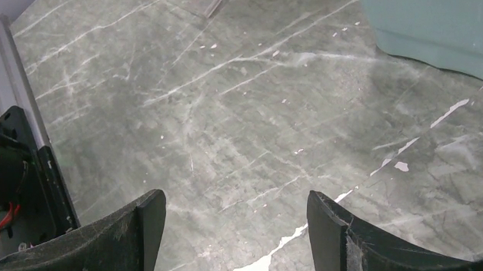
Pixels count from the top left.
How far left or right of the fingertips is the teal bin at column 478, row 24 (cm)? 12.6cm to the right
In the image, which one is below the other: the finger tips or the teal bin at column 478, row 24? the finger tips
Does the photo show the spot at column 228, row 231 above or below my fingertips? below
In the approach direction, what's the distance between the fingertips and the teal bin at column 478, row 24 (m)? 0.083m
